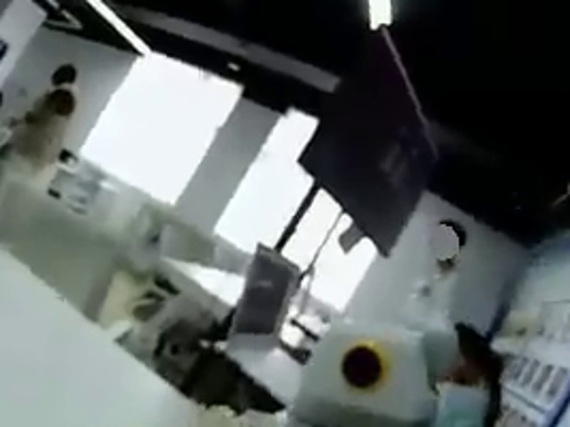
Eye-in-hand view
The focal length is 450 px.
- please estimate depth for pixel (404,148)
A) 50 cm B) 114 cm C) 171 cm D) 75 cm
- B
- Depth estimate for pixel (267,321), please.
A) 180 cm B) 70 cm C) 112 cm
- C
- Guess how far pixel (227,218) is from the lens.
A) 756 cm B) 507 cm C) 340 cm
- B
- Of pixel (543,310) and pixel (112,257), which sits deeper in the scene?
A) pixel (543,310) B) pixel (112,257)
- A
- Please compute the straight-line distance between pixel (43,374) and pixel (543,310).
A) 583 cm B) 215 cm C) 131 cm D) 354 cm
- D
- From the camera's point of view, which is nearer: pixel (526,376) or pixel (43,374)?
A) pixel (43,374) B) pixel (526,376)
- A
